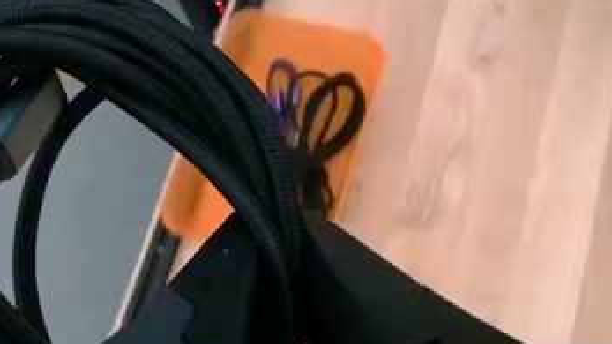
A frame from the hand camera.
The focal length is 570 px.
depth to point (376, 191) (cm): 48.2
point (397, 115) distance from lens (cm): 49.6
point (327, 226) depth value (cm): 10.0
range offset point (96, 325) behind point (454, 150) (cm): 82.8
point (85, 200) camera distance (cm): 138.5
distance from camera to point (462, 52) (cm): 50.5
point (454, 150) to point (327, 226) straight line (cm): 40.3
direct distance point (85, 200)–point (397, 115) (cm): 109.8
